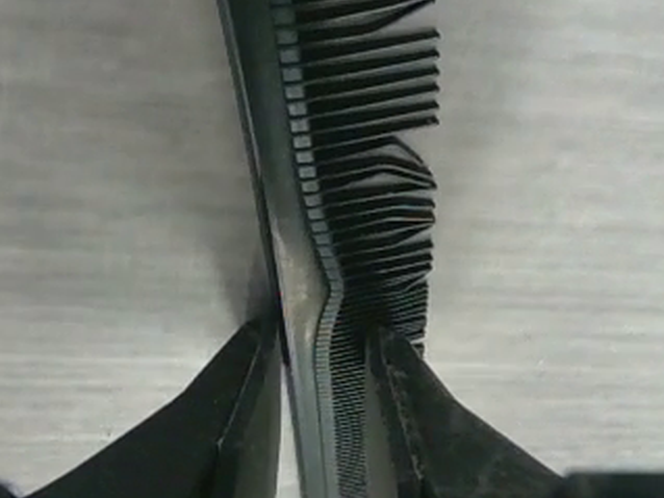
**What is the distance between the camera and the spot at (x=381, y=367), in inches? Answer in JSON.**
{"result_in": 4.7}

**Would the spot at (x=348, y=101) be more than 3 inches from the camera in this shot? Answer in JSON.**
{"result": true}

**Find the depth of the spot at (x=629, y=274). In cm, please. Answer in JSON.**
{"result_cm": 14.6}

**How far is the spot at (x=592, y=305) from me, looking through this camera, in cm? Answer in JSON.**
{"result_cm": 15.1}

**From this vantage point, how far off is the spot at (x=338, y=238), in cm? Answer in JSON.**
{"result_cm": 12.9}

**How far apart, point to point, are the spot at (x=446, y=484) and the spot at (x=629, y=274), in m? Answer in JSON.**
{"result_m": 0.078}

